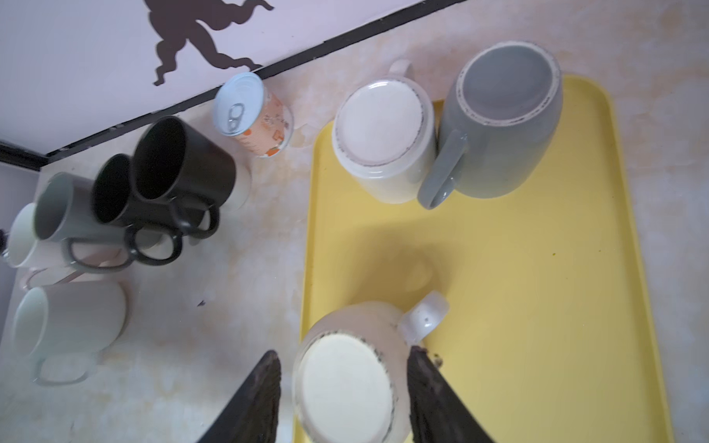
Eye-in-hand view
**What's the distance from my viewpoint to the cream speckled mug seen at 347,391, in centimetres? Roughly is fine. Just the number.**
16

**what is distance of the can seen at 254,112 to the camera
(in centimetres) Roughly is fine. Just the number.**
28

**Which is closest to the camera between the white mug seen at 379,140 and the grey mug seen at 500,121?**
grey mug

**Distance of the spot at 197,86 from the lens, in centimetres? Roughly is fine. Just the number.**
43

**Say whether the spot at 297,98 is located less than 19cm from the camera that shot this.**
no

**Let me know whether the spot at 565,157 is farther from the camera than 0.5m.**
no

